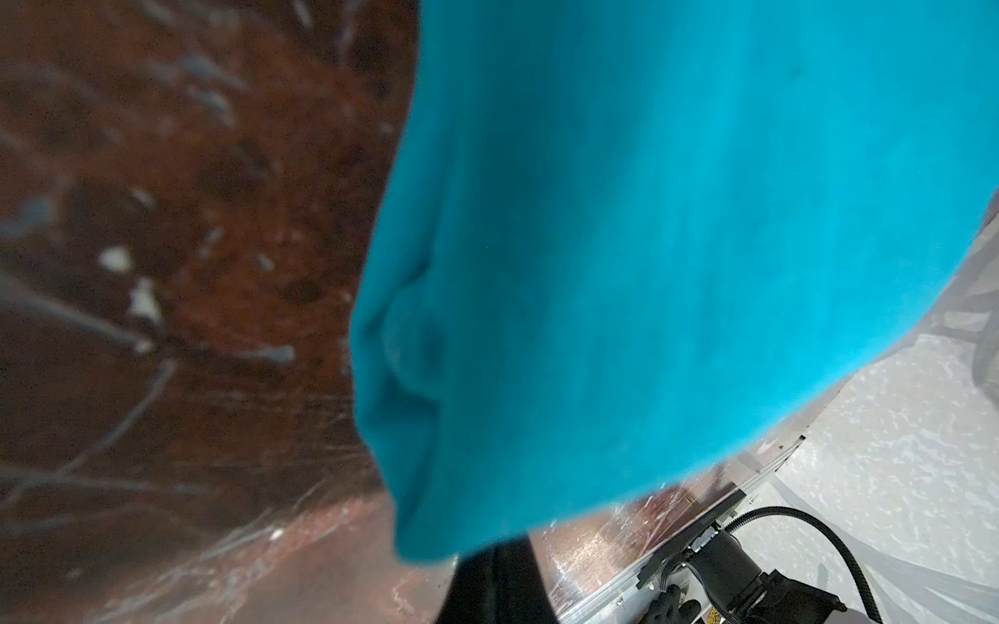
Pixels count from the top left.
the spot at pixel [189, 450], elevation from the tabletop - 0 cm.
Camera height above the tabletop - 5 cm.
